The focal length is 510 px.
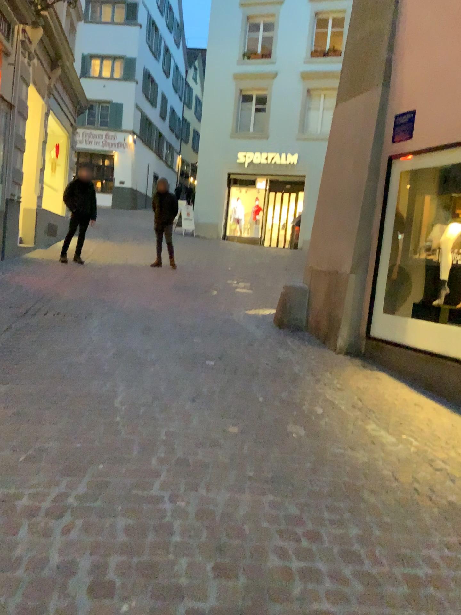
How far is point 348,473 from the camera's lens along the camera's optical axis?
9.12 feet

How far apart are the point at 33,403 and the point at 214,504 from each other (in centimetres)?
139

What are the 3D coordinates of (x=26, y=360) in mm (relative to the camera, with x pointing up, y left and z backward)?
(-448, 1527, -3824)

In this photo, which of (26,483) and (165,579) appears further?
(26,483)

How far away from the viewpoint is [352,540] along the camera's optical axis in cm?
219

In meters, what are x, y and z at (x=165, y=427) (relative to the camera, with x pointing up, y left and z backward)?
(-0.74, 0.37, -2.97)

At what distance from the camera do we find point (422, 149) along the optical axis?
4.57 m

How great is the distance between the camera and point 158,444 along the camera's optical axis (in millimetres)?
2738

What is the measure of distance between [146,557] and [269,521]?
594mm

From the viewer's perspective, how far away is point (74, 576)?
1695 mm

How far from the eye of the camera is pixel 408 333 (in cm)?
464

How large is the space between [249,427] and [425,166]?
2979 millimetres

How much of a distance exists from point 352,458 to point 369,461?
103 mm

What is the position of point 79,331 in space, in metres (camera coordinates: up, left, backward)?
(-0.29, 1.41, -4.77)

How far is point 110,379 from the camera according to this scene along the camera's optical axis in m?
3.62

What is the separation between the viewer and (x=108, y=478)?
7.64 feet

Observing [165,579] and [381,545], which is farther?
[381,545]

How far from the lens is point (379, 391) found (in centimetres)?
430

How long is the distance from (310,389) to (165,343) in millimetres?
1449

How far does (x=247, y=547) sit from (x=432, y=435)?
204 centimetres
